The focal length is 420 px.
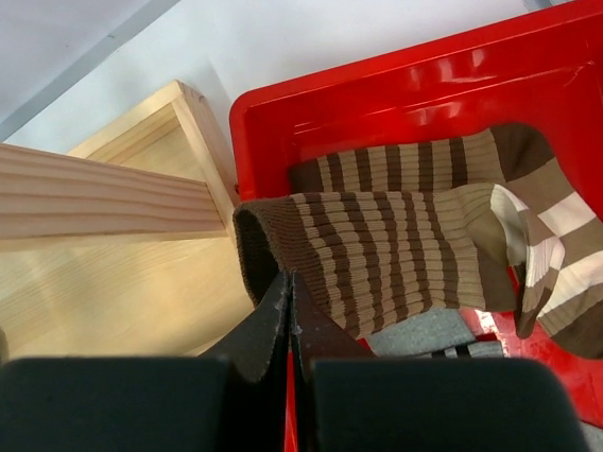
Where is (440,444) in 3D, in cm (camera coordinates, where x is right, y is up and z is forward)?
(1.0, -1.6, 3.0)

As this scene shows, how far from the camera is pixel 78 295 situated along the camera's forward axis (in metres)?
0.441

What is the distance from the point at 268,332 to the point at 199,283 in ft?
1.070

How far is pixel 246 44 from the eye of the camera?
0.398 meters

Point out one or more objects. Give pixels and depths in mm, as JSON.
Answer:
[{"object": "red bin", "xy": [379, 85], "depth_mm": 308}]

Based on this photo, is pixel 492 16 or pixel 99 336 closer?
pixel 492 16

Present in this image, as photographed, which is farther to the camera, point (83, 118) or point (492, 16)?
point (83, 118)

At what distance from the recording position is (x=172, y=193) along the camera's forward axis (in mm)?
289

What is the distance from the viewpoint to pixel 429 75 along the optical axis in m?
0.304

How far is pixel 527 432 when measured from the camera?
0.100ft

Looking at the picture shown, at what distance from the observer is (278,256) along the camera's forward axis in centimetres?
15.9

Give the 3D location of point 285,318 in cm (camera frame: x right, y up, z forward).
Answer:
(-0.4, -2.3, 10.2)

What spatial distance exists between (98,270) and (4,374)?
446 mm

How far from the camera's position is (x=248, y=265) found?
0.555ft

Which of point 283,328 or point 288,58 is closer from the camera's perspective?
point 283,328

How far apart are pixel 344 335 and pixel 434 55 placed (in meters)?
0.245

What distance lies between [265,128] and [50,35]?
0.897 feet

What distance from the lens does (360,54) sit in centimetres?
36.9
